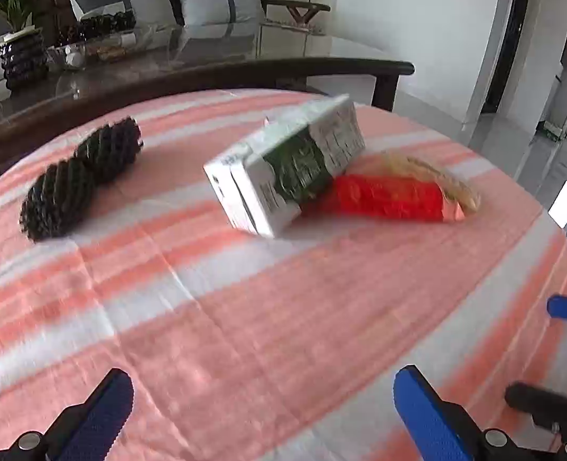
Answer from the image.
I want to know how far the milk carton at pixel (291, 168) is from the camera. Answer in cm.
It's roughly 19.3 cm from the lens.

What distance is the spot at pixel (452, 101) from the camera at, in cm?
Looks like 211.6 cm.

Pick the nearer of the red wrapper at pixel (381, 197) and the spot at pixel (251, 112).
The red wrapper at pixel (381, 197) is nearer.

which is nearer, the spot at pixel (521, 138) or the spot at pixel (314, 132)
The spot at pixel (314, 132) is closer to the camera.

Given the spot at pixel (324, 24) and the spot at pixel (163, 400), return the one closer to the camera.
The spot at pixel (163, 400), I think.

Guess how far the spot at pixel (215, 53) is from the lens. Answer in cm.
The depth is 53.4 cm.

